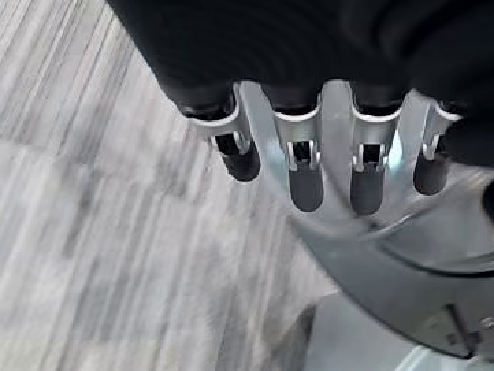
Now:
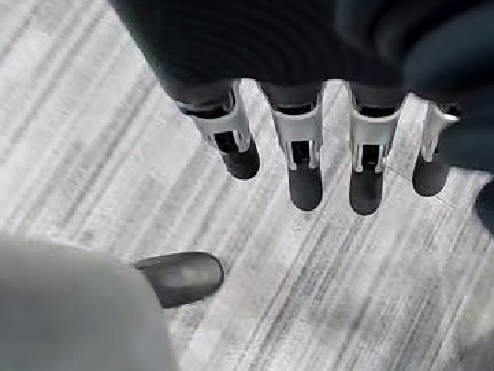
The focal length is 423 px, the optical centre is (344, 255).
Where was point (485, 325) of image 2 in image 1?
[289, 318]
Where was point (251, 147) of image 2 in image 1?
on the gripper
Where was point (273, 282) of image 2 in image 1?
[41, 339]
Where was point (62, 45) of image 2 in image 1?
out of view
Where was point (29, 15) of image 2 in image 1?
out of view
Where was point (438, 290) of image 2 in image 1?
[238, 298]
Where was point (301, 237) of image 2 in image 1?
[67, 281]
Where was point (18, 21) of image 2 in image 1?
out of view
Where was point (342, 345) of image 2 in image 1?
out of view
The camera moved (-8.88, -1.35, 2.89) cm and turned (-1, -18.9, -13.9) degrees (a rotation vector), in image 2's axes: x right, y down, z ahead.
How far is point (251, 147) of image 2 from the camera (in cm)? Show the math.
Match in image 1: it moves with the camera, so can't triangulate
Estimated depth ≈ 16.0 cm
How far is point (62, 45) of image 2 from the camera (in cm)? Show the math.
Match in image 1: out of view, so can't triangulate
Estimated depth ≈ 50.6 cm
